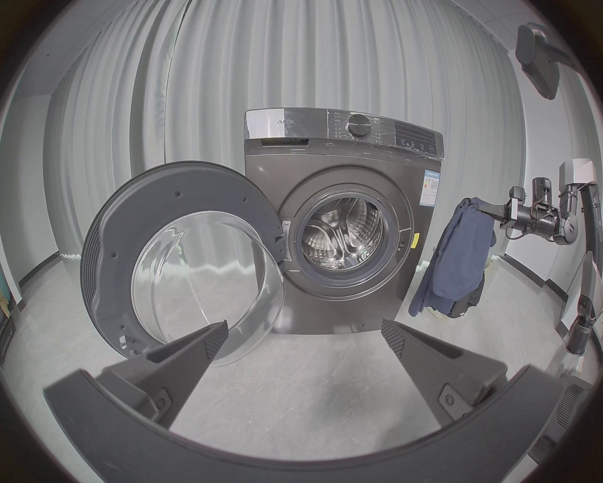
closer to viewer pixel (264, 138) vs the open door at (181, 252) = The open door at (181, 252).
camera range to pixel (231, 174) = 27.2 centimeters.
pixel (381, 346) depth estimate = 60.7 centimeters.
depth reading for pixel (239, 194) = 29.5 centimeters.
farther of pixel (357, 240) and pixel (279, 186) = Pixel (357, 240).
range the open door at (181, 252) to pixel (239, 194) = 14.9 centimeters.
